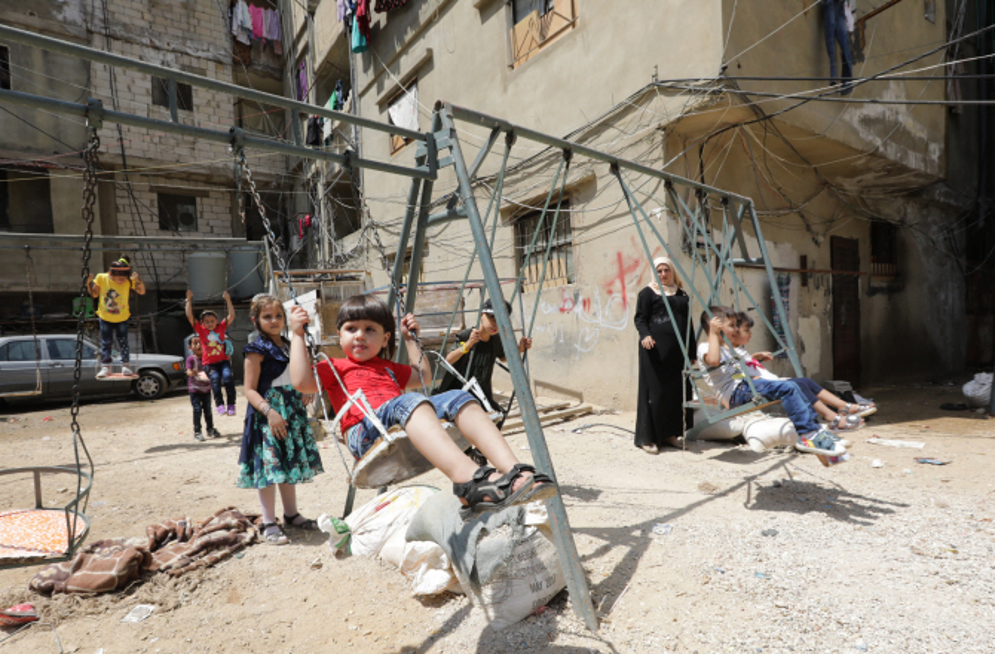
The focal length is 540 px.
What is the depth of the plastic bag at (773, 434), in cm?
376.2
